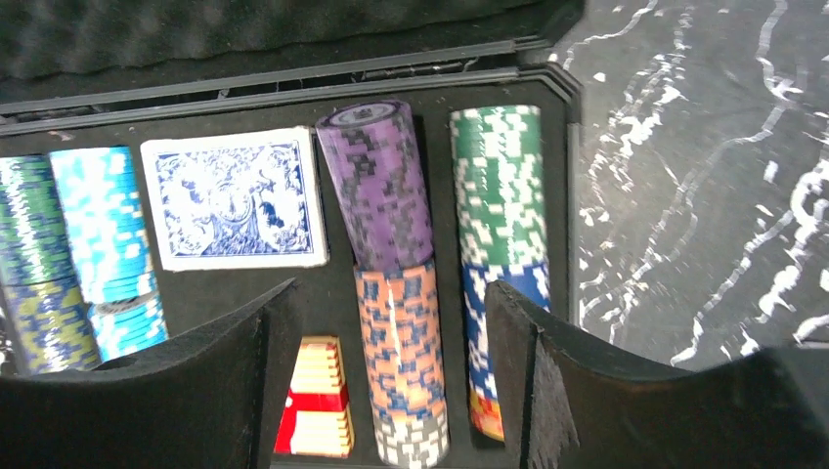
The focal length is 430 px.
With the gripper opened to 4 cm, will the blue-backed card deck at (232, 183) fit between the fingers? Write 1 for yes and 0 for no.
0

Please report the distance between the lens and the blue-backed card deck at (232, 183). Reply in plain English.
From the lens, the blue-backed card deck at (232, 183) is about 20.4 cm away.

